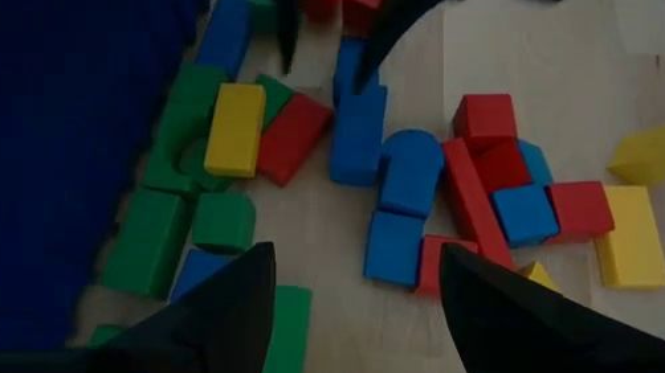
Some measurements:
1. Along the approach axis only, how far from the fingertips to the blue block at (521, 204), in inches? Digits only.
5.1
2. how far forward must the claw go to be level with the red block at (294, 132)
Use inches. Digits only.
7.1
3. Where's the yellow block at (241, 101) relative to the claw, left or right?
left
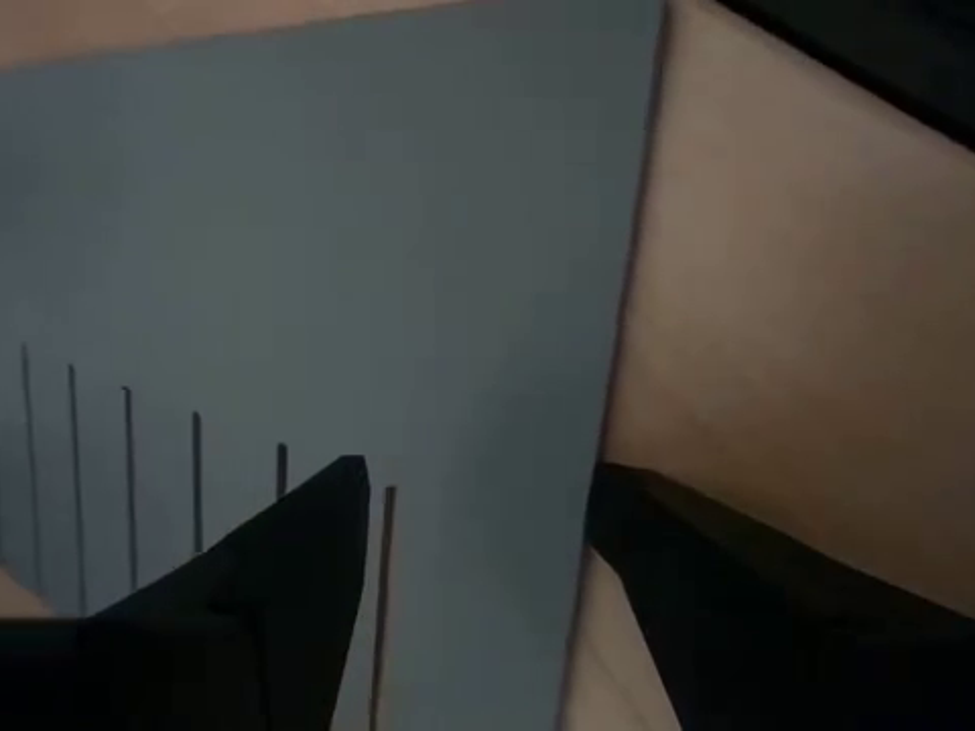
4. Along the approach axis only, how far from the fingertips to the grey slotted board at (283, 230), in inches? Digits only.
1.7
5. Where's the grey slotted board relative to the claw, left or right?
left
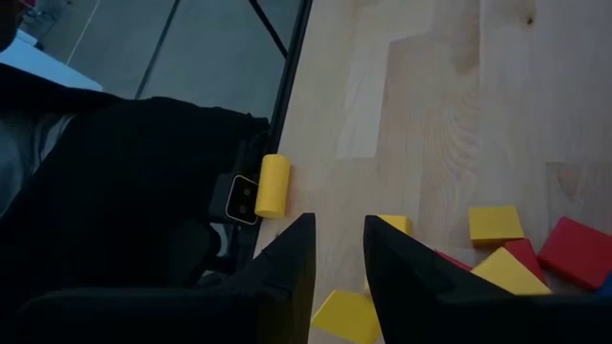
6. Along the approach axis only, how far from the fingertips to the red block at (575, 254), in inches? Digits only.
2.0
7. Where's the red block at (575, 254) relative to the claw, left or right?
right
